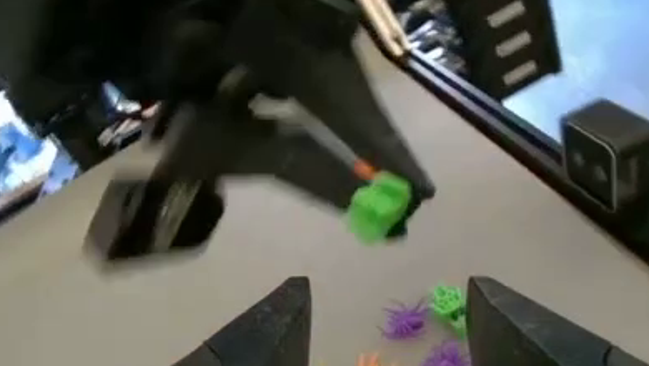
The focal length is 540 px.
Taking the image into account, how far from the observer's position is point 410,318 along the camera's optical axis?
0.298 metres

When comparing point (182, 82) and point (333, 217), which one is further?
point (333, 217)

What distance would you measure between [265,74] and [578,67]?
1879 millimetres

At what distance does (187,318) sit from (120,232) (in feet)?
0.695

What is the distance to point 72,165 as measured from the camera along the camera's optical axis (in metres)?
0.675

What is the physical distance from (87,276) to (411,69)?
1.224 ft

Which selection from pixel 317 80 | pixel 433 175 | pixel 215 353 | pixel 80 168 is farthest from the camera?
pixel 80 168

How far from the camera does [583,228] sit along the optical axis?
29.3 centimetres

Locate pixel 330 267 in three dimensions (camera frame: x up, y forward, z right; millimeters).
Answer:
(-57, 364, 4)

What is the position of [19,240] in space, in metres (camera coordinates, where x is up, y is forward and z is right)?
(-0.071, 0.662, -0.376)

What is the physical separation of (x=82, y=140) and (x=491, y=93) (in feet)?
1.692

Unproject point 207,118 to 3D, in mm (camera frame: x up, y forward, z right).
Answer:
(21, 180, -39)

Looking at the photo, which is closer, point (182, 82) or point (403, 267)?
point (182, 82)

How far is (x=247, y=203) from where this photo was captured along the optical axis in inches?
18.92

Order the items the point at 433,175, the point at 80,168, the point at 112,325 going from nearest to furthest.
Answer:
1. the point at 433,175
2. the point at 112,325
3. the point at 80,168

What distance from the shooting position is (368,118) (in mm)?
165

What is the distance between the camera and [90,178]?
0.704m

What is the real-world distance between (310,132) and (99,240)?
95mm

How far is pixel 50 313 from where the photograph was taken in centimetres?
48.9

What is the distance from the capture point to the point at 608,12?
1.992 m

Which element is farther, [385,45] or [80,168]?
[80,168]

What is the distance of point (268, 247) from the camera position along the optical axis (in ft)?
1.360

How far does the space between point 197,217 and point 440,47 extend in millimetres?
541
